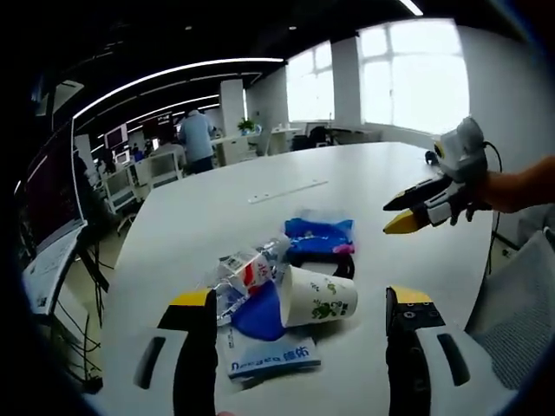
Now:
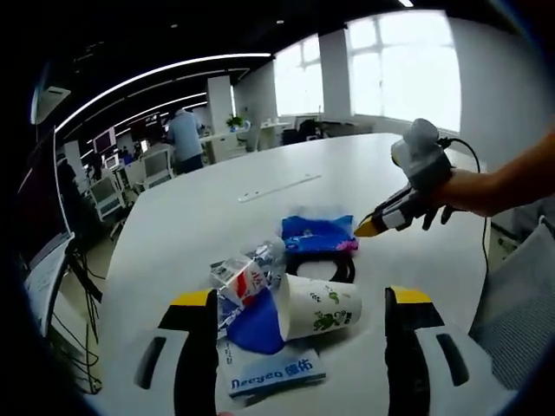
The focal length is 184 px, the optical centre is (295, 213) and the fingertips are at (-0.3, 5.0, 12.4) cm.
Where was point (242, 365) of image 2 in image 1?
[243, 349]
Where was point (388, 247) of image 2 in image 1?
[388, 250]
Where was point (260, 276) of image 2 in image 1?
[266, 269]
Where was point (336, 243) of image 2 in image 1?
[334, 245]
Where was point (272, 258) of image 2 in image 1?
[278, 254]
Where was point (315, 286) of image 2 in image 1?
[315, 277]
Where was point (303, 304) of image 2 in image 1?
[304, 293]
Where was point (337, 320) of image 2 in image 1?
[334, 310]
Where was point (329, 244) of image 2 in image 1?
[328, 246]
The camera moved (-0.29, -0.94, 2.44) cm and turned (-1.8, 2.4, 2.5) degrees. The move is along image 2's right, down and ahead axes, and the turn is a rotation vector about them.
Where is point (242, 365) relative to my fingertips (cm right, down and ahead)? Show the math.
Match in image 1: (243, 349)
Lens distortion: too large to triangulate
Estimated depth ≈ 14.7 cm
Right of the camera ≈ -5.9 cm
Down from the camera ≈ 17.0 cm
From the fingertips = (right, down, depth) - fingertips = (-5.9, 17.0, 14.7) - (-0.3, 5.0, 12.4) = (-5.6, 12.0, 2.3) cm
Would the fingertips close on that exact spot? no
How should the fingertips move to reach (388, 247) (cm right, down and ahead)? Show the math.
Match in image 1: (388, 250)
Lens distortion: too large to triangulate
Estimated depth ≈ 30.4 cm
Right of the camera ≈ 17.1 cm
Down from the camera ≈ 6.3 cm
From the fingertips = (right, down, depth) - fingertips = (17.1, 6.3, 30.4) - (-0.3, 5.0, 12.4) = (17.4, 1.3, 18.0) cm
Would the fingertips close on that exact spot? no
